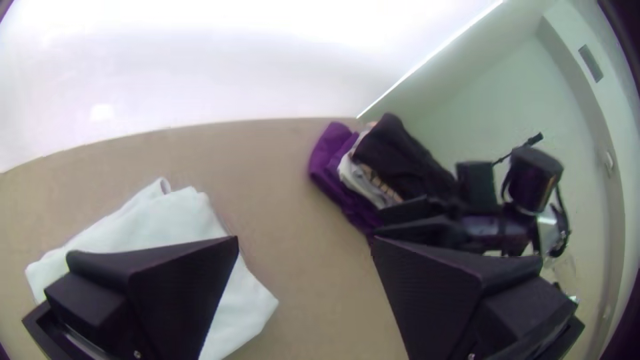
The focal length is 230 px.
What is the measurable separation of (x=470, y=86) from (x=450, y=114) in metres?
0.290

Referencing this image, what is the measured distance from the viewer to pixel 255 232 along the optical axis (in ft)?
1.177

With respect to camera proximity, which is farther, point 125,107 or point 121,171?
point 125,107

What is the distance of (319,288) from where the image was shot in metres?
0.375

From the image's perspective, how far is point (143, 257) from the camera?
5.3 cm

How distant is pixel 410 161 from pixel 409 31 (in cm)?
46.2

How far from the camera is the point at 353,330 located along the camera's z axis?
0.368m

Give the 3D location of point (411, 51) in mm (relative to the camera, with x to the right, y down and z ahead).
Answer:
(391, -488, 672)

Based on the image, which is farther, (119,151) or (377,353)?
(377,353)

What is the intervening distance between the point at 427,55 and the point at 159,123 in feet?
3.208

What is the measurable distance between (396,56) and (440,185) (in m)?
0.500

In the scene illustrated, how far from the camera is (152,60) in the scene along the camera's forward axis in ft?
0.992

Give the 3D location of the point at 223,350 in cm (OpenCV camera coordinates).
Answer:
(-9.7, 20.0, 21.1)

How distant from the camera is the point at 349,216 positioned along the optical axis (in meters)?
0.481

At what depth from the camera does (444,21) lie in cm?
53.5

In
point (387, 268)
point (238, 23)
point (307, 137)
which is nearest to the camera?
point (387, 268)

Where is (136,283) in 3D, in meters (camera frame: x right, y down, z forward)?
(-0.040, 0.024, 0.041)

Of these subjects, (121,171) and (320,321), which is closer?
(121,171)

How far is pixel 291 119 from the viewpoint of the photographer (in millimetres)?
534

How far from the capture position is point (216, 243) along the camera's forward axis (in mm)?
85

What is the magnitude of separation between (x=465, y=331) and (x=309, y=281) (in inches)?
13.98

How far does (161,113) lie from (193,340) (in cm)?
50.4

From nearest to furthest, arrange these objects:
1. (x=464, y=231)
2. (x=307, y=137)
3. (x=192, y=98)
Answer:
(x=464, y=231) < (x=192, y=98) < (x=307, y=137)
